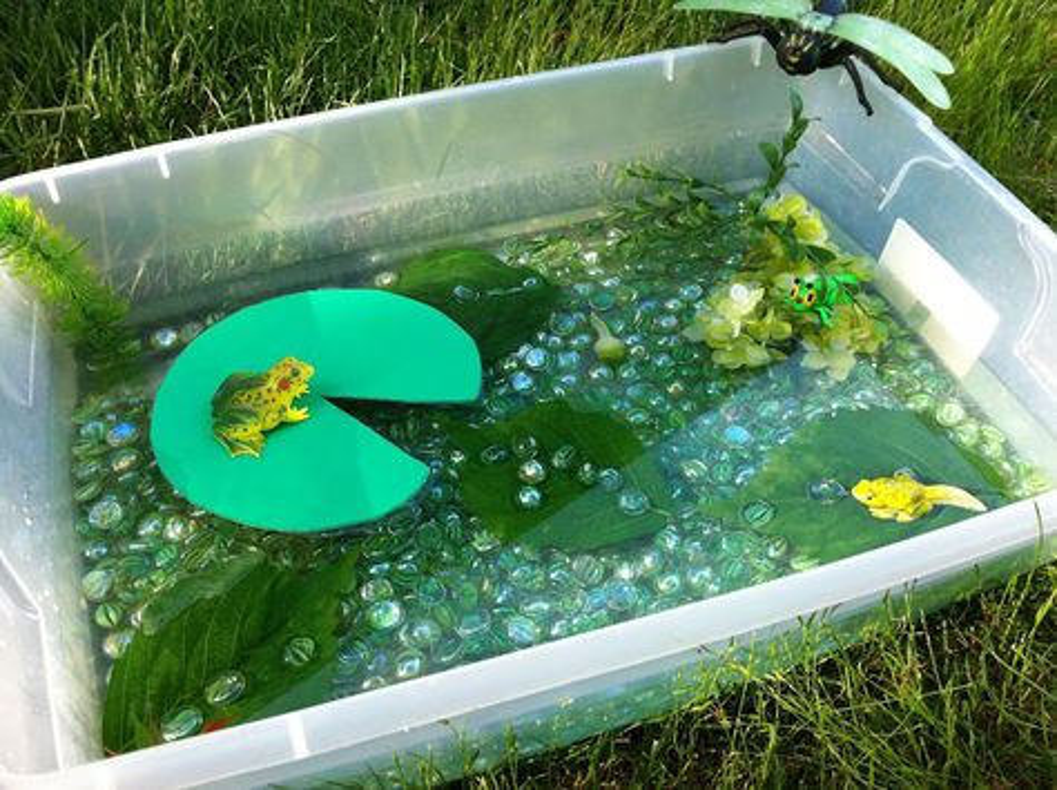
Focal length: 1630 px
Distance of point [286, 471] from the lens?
37.7 in
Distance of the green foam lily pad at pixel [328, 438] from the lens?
38.3 in
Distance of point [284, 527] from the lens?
36.7 in
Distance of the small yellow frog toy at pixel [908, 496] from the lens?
37.2 in
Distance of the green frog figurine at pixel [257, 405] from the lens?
38.1 in
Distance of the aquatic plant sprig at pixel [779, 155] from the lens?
43.3 in
